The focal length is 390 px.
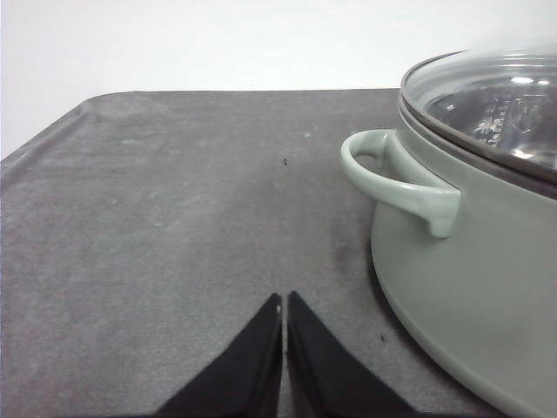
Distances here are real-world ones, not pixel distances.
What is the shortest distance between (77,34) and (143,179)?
1.294ft

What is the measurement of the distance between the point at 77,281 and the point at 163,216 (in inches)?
3.90

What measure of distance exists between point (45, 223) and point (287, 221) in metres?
0.229

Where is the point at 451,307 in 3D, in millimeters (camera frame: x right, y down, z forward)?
(79, 49, 194)

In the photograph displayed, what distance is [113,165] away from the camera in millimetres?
478

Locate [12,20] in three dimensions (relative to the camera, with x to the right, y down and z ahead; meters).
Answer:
(-0.462, -0.313, 0.655)

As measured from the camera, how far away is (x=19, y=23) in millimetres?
658

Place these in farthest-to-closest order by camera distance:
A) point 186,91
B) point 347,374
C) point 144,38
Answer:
1. point 186,91
2. point 144,38
3. point 347,374

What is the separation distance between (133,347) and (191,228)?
0.427 feet

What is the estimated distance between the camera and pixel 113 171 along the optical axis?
0.464 metres

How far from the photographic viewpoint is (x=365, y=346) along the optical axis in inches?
9.98

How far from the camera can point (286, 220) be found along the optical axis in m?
0.373

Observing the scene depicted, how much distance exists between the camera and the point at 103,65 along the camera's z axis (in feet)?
2.290

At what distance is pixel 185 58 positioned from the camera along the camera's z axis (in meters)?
0.693

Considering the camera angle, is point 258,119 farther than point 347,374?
Yes

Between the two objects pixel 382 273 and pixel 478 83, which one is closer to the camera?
pixel 382 273

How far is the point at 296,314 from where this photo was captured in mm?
110

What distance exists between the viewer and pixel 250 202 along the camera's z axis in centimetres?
40.2

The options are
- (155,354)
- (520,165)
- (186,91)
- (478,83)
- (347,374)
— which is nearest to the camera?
(347,374)

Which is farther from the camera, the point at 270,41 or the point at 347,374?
the point at 270,41

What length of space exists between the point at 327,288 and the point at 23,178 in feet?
1.242

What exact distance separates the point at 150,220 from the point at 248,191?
0.338 feet

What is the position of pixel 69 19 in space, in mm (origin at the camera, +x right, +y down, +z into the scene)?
(-366, -314, 658)
